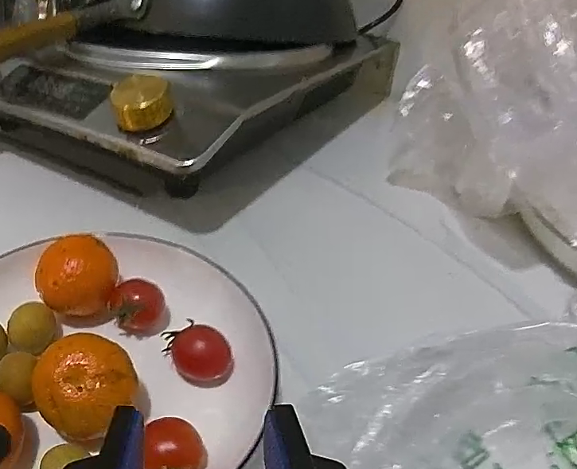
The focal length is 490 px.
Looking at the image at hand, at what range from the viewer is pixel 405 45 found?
611 mm

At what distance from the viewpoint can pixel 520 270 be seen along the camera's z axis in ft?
1.191

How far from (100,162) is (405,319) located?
260mm

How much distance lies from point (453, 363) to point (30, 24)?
41.0 centimetres

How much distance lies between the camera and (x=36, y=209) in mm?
330

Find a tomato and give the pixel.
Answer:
[171, 447]

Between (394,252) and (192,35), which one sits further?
(192,35)

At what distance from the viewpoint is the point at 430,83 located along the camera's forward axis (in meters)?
0.372

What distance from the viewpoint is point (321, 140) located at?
1.593 feet

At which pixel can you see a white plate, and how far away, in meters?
[241,311], 0.239 meters

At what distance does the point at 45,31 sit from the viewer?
359mm

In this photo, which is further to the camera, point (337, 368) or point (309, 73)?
point (309, 73)

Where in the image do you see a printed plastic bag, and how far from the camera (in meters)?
(567, 447), 0.225 meters

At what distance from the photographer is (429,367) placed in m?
0.190

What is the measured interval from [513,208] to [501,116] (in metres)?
0.111

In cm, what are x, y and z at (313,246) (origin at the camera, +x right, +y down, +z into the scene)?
(1.7, 0.8, 34.1)

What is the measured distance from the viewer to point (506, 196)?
1.251 feet

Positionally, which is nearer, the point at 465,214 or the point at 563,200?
the point at 563,200

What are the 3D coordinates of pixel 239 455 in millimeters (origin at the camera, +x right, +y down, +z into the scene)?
(-17, 84, 173)
